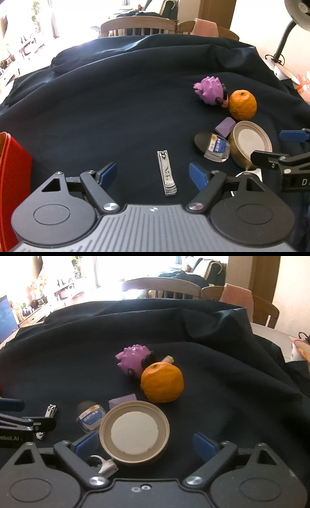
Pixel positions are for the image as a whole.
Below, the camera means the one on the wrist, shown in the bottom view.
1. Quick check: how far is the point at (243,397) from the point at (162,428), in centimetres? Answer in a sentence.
From the point at (243,397) to the point at (162,428) it is 12.1 cm.
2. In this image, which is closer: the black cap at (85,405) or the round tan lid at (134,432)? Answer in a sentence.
From the camera's viewpoint, the closer of the black cap at (85,405) and the round tan lid at (134,432) is the round tan lid.
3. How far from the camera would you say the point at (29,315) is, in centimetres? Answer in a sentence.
The depth of the point at (29,315) is 194.0 cm.
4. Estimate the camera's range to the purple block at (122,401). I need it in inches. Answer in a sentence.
The depth of the purple block at (122,401) is 8.2 in.
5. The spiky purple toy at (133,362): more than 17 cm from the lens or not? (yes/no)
yes
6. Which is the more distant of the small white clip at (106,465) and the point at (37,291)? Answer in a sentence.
For the small white clip at (106,465) versus the point at (37,291), the deeper object is the point at (37,291).
